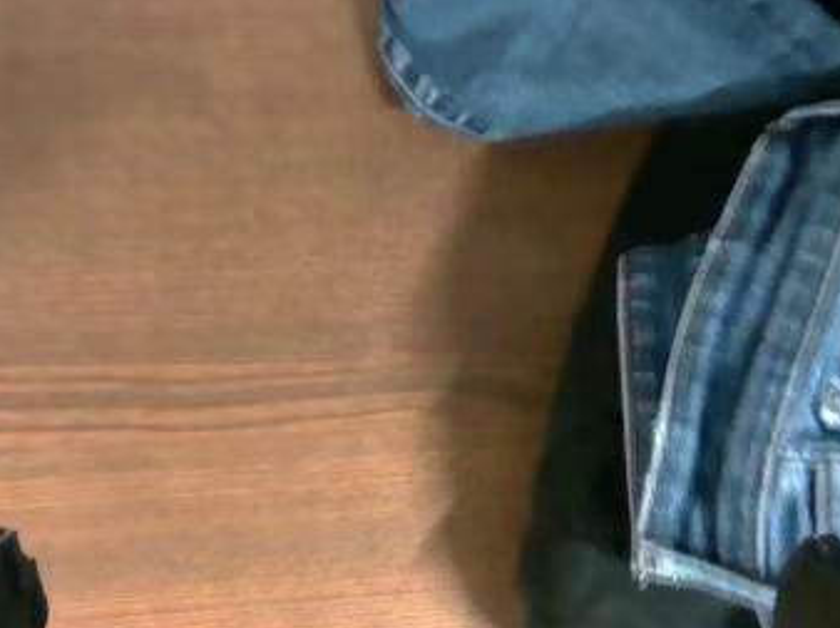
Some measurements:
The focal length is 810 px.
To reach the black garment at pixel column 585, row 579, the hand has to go right.
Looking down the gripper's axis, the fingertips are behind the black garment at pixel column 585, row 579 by 13.7 centimetres.
